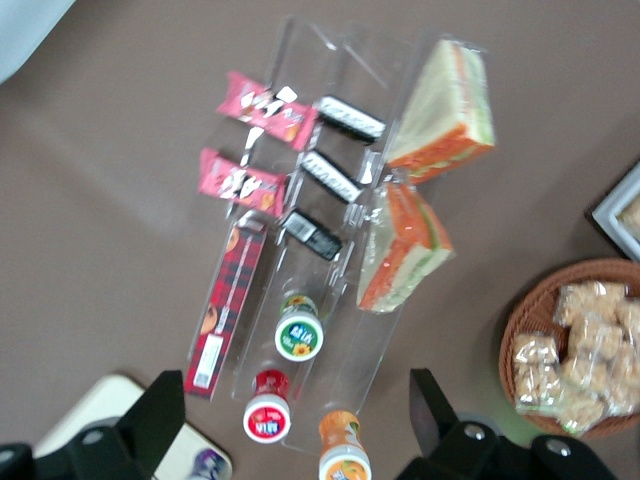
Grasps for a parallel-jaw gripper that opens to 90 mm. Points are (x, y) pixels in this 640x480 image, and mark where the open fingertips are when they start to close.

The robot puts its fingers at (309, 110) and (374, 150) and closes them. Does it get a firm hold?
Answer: No

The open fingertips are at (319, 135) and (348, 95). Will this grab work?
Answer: Yes

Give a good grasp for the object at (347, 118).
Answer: [[337, 142], [357, 101]]

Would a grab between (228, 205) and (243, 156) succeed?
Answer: Yes

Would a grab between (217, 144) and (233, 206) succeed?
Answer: Yes

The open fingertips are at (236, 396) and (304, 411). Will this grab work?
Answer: Yes

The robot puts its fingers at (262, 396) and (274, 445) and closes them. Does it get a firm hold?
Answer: No

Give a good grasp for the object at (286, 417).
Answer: [[239, 403], [299, 411]]

